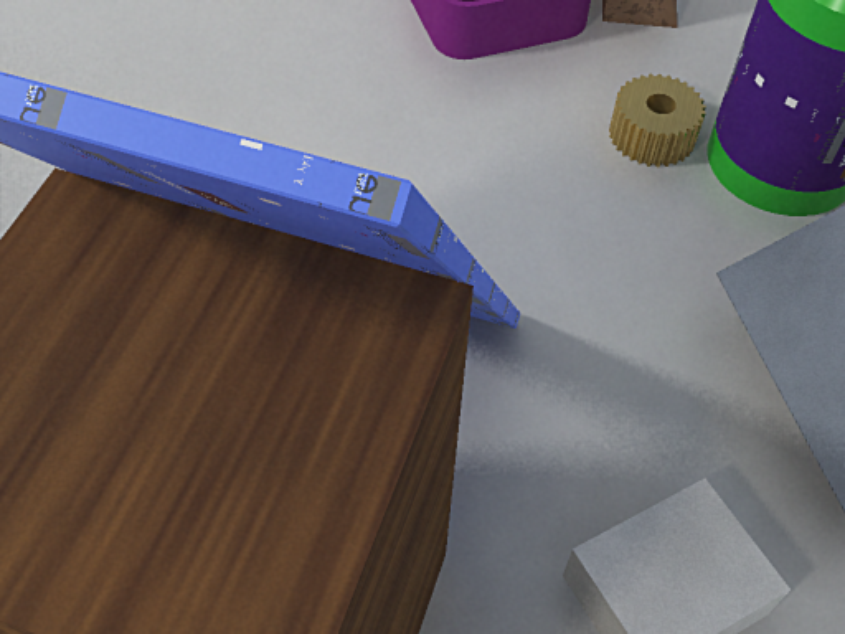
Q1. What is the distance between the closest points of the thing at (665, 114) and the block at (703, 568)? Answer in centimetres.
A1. 16.0 centimeters.

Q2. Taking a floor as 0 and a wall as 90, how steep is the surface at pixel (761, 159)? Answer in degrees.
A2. 90 degrees.

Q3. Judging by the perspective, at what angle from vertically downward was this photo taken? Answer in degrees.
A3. 35 degrees.

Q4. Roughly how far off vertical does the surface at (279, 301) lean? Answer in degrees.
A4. 90 degrees.

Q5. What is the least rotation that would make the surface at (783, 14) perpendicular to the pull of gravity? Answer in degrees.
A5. 89 degrees.

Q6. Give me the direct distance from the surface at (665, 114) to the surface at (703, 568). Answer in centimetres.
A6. 20.3 centimeters.

